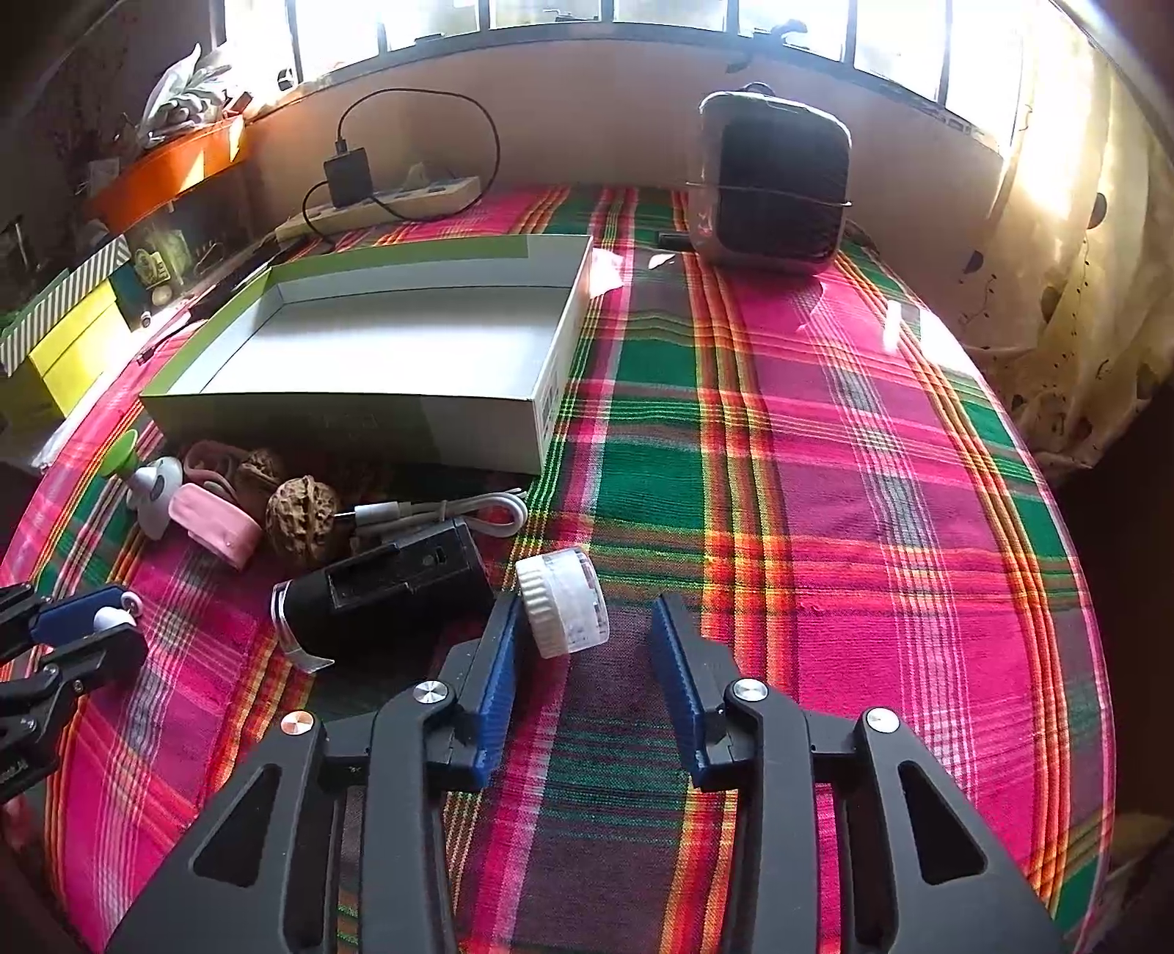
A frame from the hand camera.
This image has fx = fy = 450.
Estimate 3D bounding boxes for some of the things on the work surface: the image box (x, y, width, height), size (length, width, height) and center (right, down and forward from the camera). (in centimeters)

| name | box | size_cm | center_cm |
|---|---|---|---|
| white plastic bottle cap | [516, 547, 94, 111] | [2.2, 1.9, 2.7] | [-0.6, 3.6, 11.3] |

